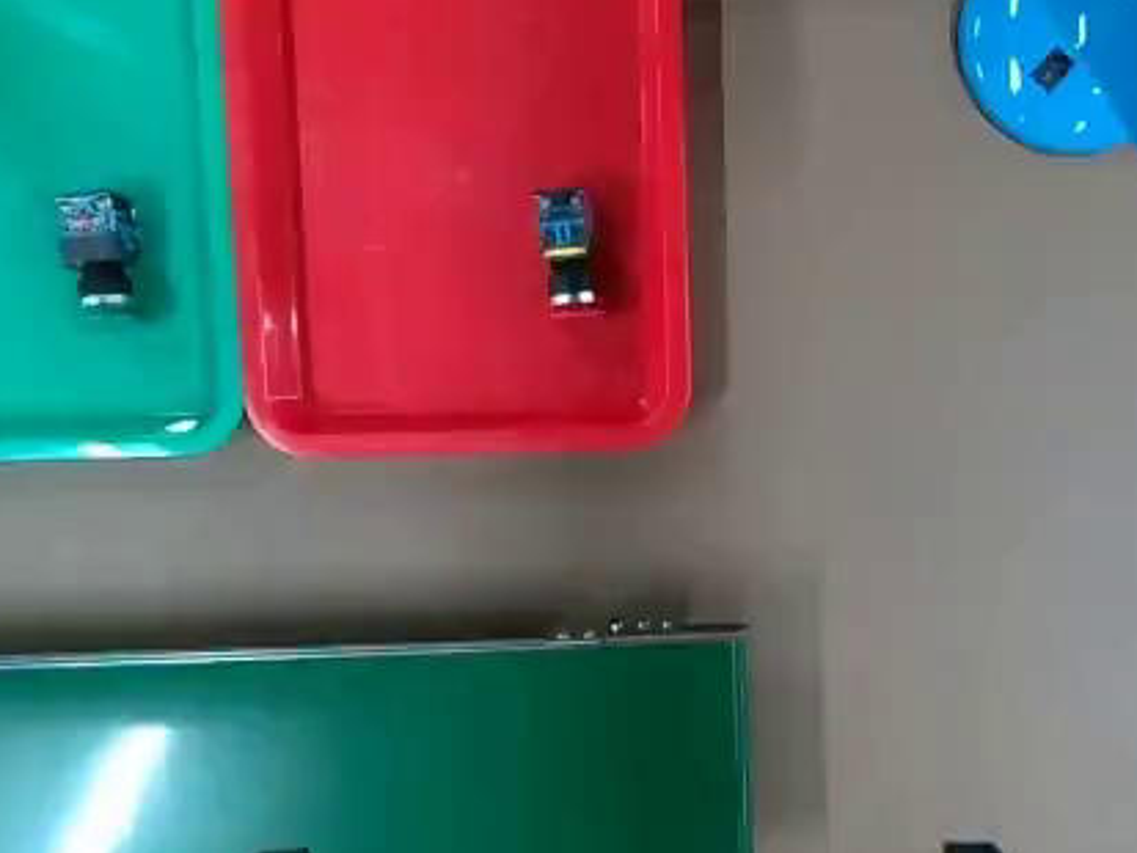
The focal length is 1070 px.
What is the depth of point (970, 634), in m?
0.668
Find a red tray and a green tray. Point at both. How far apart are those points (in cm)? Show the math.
Red tray: pixel (452, 34), depth ≈ 63.1 cm
Green tray: pixel (17, 53), depth ≈ 63.4 cm
Difference across the image ≈ 26.2 cm
Depth difference = 63.4 - 63.1 = 0.3 cm
Straight-line distance = √(difference across the image² + depth difference²) = √(26.2² + 0.3²) = 26.2 cm
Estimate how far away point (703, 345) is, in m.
0.651
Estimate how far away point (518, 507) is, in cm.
66.1
